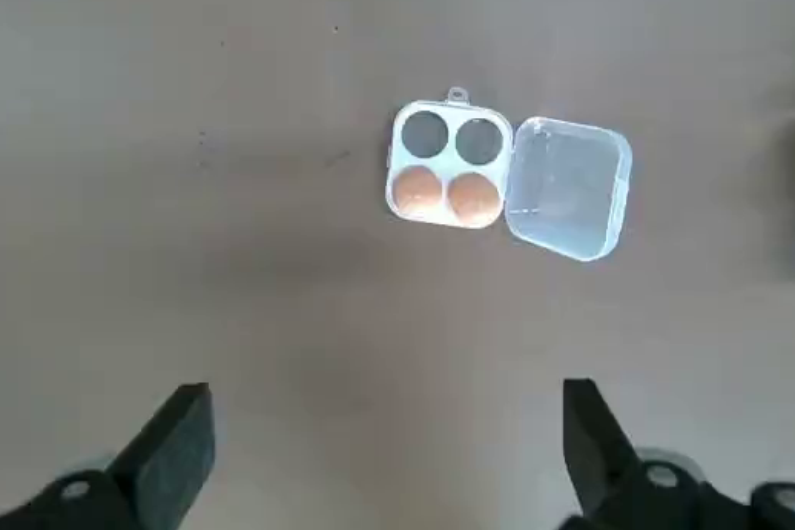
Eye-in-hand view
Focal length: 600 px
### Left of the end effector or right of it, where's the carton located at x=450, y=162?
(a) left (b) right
b

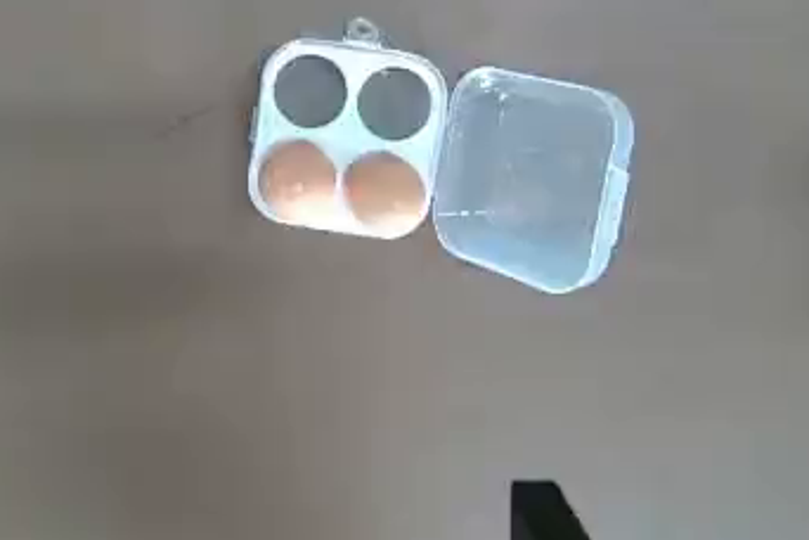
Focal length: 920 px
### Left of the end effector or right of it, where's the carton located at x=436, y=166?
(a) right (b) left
a

